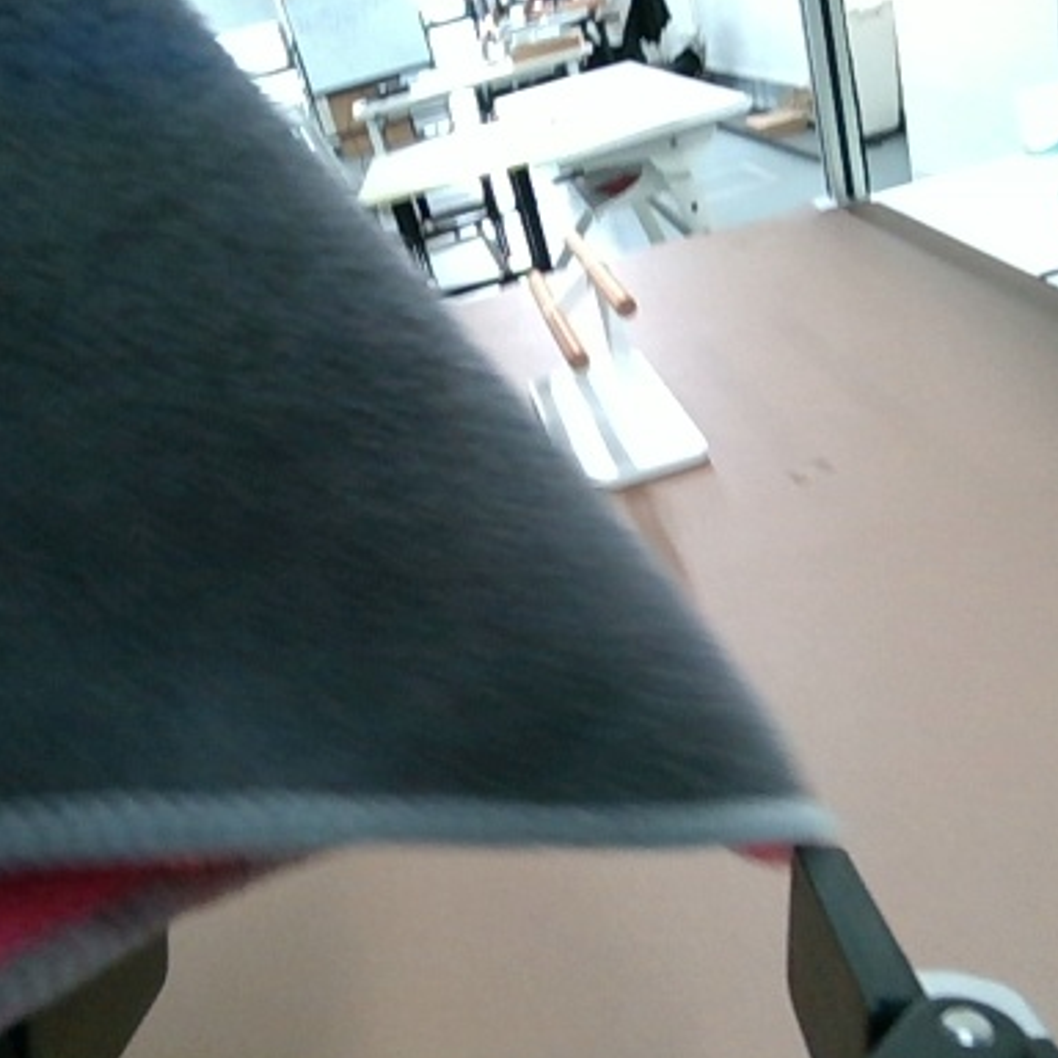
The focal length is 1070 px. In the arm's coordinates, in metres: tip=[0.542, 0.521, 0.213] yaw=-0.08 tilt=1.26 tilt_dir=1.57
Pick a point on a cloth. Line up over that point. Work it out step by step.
Cloth: at (84, 367)
Spot straight below the gripper: (487, 866)
Error right in the image ~ -0.018 m
Error up in the image ~ -0.014 m, after correcting for the viewing angle (in raw pixels, the point is above the landing spot)
Image right, in the arm's axes = (cos(yaw), sin(yaw)) = (cos(-0.08), sin(-0.08)) = (0.997, -0.080)
Image up, in the arm's axes = (-sin(yaw), cos(yaw)) = (0.080, 0.997)
Move = error right * image right + error up * image up = -0.018 * (0.997, -0.080) + (-0.014) * (0.080, 0.997) = (-0.019, -0.013) m
Target = tip + move = (0.542, 0.521) + (-0.019, -0.013) = (0.523, 0.508) m
Distance to move = sqrt((-0.019)**2 + (-0.013)**2) = 0.023 m
Lined up already (within 0.02 m)? 0.023 >= 0.02, so no
